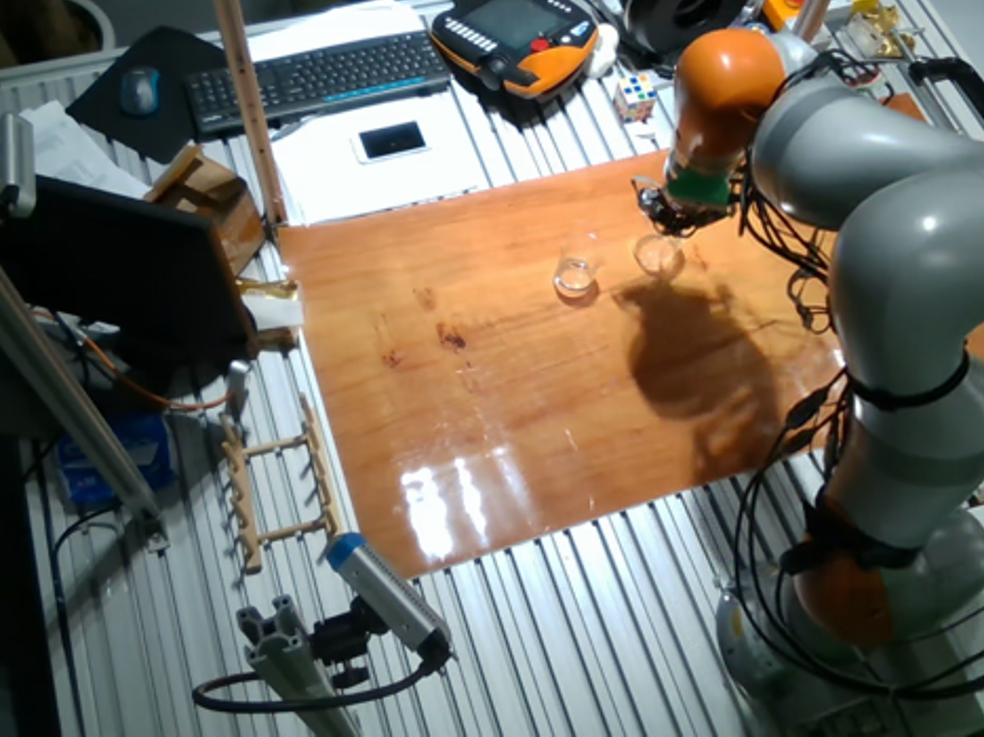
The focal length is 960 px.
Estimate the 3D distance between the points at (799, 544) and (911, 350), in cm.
28.7
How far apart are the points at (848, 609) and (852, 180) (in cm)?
42.0
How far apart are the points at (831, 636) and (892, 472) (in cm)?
19.8
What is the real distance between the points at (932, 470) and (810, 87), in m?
0.39
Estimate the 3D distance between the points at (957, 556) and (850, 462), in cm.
16.6
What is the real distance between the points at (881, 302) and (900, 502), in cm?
23.1
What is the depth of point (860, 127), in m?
0.89
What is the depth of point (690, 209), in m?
1.32
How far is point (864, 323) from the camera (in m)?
0.79
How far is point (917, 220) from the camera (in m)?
0.75
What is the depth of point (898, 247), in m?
0.75
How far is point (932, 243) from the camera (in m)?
0.74
